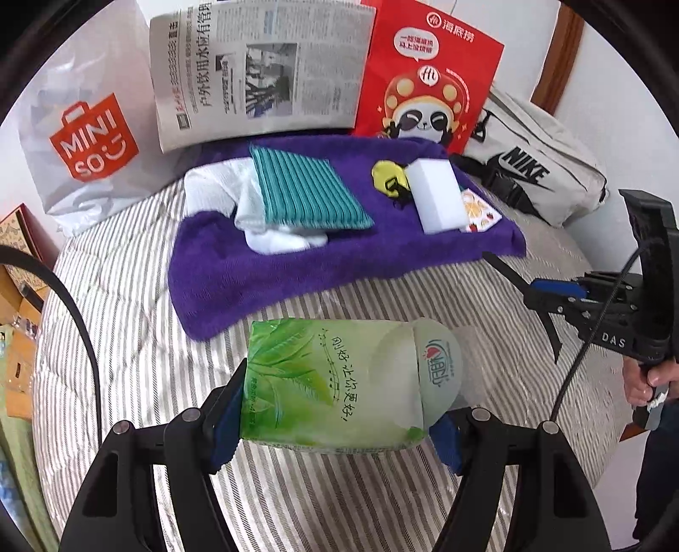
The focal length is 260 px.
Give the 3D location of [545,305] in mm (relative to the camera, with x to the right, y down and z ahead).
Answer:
(177, 9, 168)

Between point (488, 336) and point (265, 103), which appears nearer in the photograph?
point (488, 336)

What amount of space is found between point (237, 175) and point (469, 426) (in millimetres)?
277

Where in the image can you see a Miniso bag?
(85,140)

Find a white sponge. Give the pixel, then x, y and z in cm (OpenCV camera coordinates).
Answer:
[439, 195], at (10.8, -10.3, 24.2)

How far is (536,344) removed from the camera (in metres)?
0.22

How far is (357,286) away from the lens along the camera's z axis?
0.22 meters

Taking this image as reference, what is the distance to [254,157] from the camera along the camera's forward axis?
21.4 centimetres

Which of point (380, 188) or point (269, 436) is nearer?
point (269, 436)

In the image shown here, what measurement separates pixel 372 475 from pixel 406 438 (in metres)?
0.10

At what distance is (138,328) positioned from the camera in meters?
0.17

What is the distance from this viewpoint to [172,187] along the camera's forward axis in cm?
26.9

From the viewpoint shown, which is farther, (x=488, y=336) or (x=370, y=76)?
(x=370, y=76)

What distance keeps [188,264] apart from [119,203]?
0.20 m

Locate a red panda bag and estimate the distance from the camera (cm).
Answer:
[429,81], 27.0 cm

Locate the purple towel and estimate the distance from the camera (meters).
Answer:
(238, 280), 0.172 meters

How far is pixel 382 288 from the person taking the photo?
224 mm

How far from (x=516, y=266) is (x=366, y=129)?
0.28 m

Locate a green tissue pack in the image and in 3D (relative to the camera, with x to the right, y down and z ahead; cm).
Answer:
(340, 382), at (0.2, 3.1, 8.7)

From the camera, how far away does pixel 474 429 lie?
67mm

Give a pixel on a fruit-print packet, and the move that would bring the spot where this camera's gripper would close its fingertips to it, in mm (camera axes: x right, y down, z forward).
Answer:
(482, 212), offset (187, -139, 153)

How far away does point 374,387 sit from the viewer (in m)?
0.09

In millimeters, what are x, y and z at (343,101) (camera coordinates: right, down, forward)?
(10, -261, 281)
